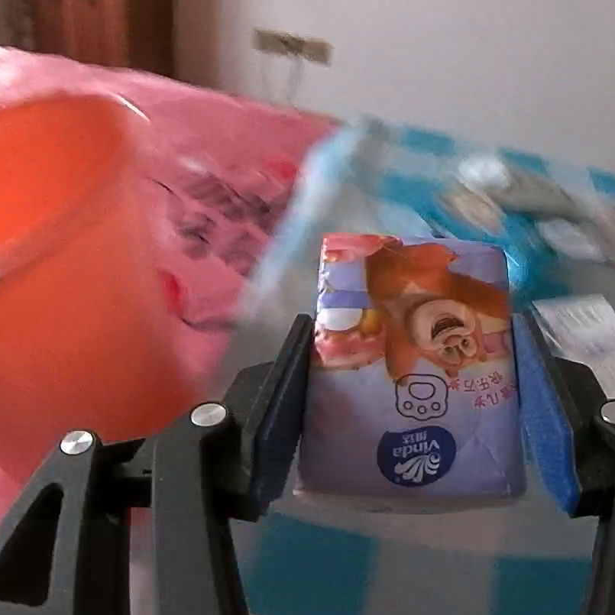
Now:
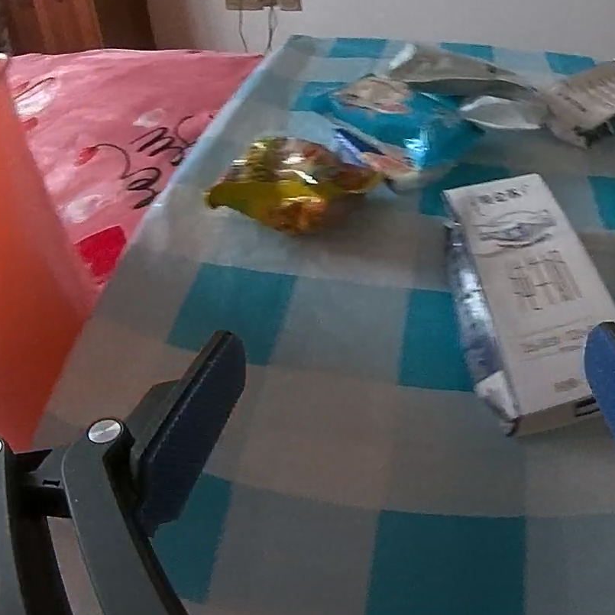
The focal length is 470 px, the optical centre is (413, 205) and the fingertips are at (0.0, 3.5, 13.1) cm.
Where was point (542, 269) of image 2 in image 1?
out of view
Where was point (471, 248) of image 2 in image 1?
[561, 356]
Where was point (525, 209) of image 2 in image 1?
[600, 329]
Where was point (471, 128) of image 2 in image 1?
[547, 249]
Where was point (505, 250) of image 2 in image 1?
[587, 361]
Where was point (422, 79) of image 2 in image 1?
[509, 198]
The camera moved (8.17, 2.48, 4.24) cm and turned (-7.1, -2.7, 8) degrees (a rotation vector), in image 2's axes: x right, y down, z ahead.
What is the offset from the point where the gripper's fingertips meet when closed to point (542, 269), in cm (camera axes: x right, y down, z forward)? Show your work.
Same point in image 1: out of view, so can't triangulate
Depth by eye: about 19.8 cm
Right of the camera: about 5.6 cm
Down from the camera: about 2.8 cm
Offset = (right, down, depth) - fingertips = (5.6, 2.8, 19.8) - (0.0, 3.5, 13.1) = (5.6, -0.7, 6.7) cm
Is that point where the fingertips would close? no
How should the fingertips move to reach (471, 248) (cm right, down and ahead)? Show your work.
Same point in image 1: (561, 356)
Lens distortion: too large to triangulate
Depth by eye: about 21.1 cm
Right of the camera = (x - centre x) * depth / focal length = (471 - 413) * 21.1 / 470 = 2.6 cm
Down from the camera = (y - centre y) * depth / focal length = (248 - 205) * 21.1 / 470 = 1.9 cm
Offset = (right, down, depth) - fingertips = (2.6, 1.9, 21.1) - (0.0, 3.5, 13.1) = (2.6, -1.6, 8.0) cm
Is that point where the fingertips would close? no
